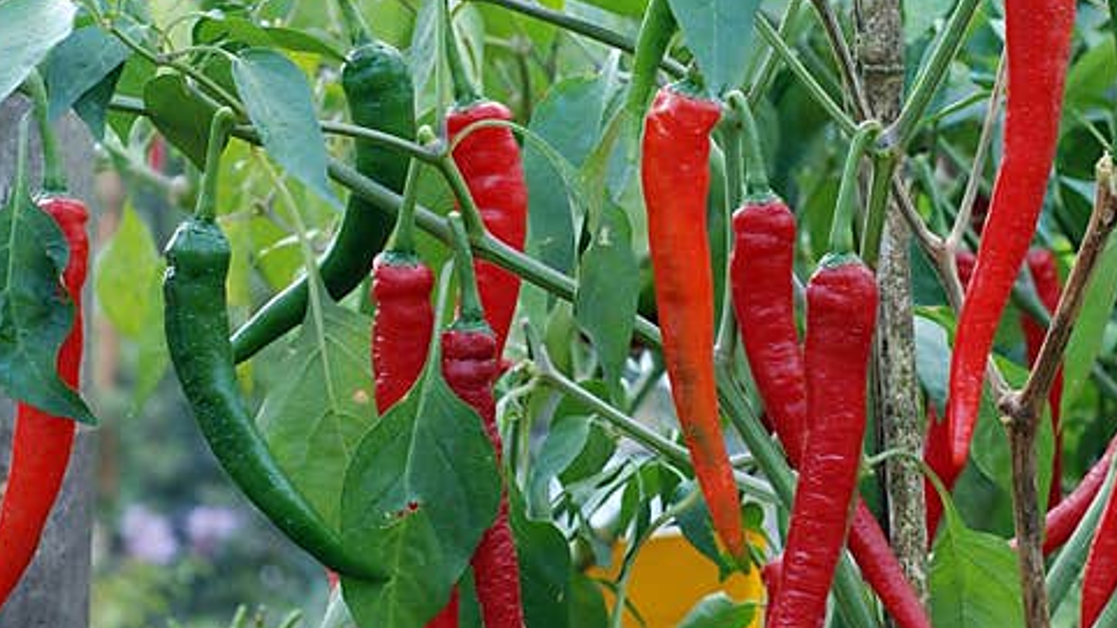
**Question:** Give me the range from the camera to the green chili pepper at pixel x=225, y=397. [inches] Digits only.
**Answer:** 25.2

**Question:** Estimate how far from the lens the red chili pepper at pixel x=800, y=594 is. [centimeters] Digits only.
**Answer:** 65.7

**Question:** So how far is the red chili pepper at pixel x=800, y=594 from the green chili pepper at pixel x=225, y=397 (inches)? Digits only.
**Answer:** 4.5

